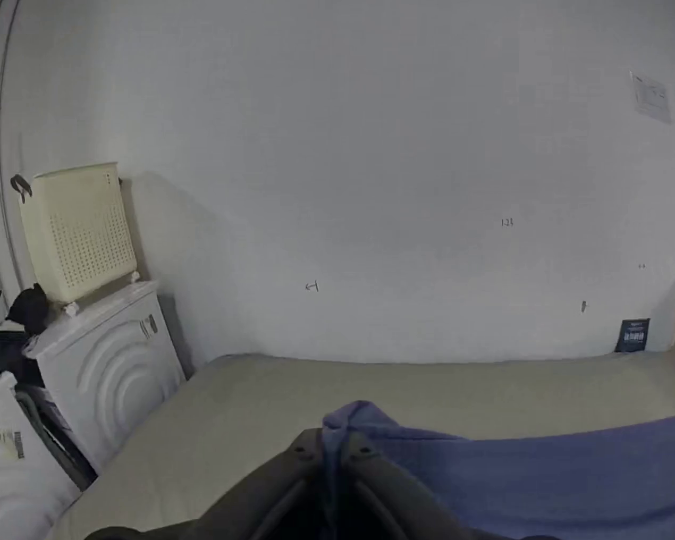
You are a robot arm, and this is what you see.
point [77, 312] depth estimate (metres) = 0.765
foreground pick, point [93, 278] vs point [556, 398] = point [556, 398]
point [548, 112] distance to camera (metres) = 0.705
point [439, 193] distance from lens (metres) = 0.856
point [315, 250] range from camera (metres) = 0.984
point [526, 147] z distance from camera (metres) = 0.755
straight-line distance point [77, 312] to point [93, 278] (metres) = 0.136
